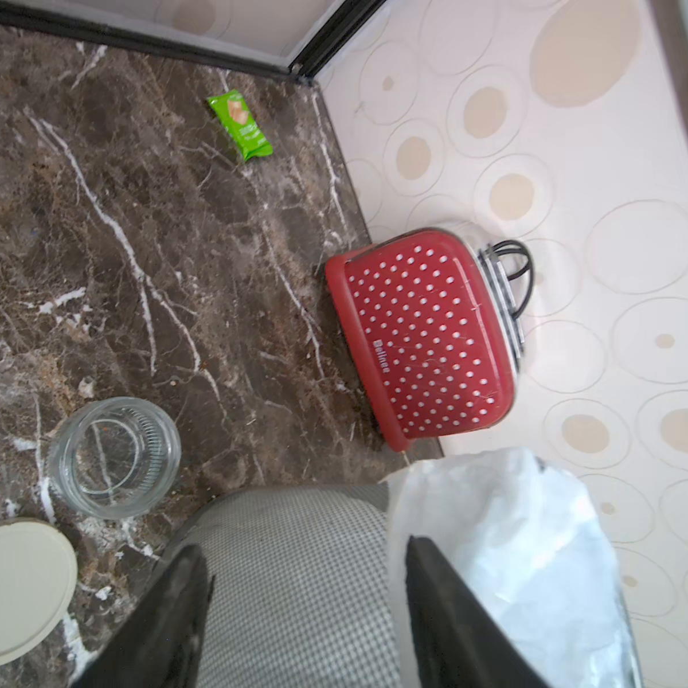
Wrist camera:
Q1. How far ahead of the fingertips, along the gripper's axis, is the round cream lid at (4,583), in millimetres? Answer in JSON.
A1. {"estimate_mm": 96}

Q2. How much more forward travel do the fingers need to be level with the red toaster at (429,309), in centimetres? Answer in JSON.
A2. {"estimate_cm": 37.0}

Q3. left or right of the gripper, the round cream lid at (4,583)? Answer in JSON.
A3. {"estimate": "left"}

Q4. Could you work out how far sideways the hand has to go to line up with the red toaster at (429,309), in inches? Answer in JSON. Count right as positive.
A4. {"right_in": 5.7}

